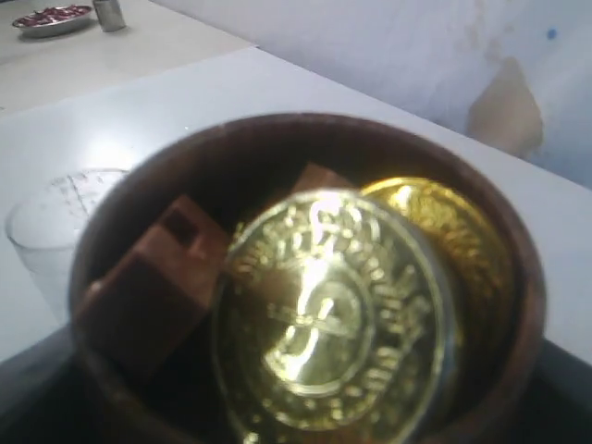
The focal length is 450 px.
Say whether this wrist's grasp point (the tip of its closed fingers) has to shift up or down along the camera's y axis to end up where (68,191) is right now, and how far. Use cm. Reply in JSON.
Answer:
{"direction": "up", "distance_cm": 4.2}

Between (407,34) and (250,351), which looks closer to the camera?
(250,351)

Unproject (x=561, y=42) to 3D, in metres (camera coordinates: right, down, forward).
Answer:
(0.293, -0.176, 0.505)

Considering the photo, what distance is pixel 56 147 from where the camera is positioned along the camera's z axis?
2.424ft

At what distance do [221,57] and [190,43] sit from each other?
192mm

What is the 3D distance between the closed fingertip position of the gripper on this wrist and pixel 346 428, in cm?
6.1

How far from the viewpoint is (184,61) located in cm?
107.1

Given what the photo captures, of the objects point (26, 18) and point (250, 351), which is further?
point (26, 18)

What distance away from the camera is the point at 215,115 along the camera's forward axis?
79.0cm

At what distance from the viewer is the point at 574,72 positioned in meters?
0.508

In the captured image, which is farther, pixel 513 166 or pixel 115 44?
pixel 115 44

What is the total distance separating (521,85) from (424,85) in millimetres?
161

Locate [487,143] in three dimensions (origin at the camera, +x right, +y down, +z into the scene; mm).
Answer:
(270, -82, 641)

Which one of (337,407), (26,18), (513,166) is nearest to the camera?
(337,407)

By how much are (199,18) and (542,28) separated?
1.064m

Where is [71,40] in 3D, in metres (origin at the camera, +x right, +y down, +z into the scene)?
(-0.664, -0.484, 1.370)

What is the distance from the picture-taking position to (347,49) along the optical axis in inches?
32.50

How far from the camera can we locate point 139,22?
58.56 inches

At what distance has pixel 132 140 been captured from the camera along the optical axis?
73.5 cm

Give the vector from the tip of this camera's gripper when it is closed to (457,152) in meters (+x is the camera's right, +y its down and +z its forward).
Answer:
(0.210, -0.099, 0.476)

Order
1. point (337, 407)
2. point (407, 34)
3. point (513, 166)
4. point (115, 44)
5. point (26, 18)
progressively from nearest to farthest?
1. point (337, 407)
2. point (513, 166)
3. point (407, 34)
4. point (115, 44)
5. point (26, 18)

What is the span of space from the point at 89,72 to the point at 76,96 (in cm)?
15.9

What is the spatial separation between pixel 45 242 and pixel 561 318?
382 mm

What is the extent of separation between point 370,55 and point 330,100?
0.100m

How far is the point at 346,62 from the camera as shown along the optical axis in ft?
2.765

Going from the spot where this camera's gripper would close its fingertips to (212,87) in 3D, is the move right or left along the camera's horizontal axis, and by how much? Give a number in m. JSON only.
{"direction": "left", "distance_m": 0.166}

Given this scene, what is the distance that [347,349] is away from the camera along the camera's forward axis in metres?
0.074
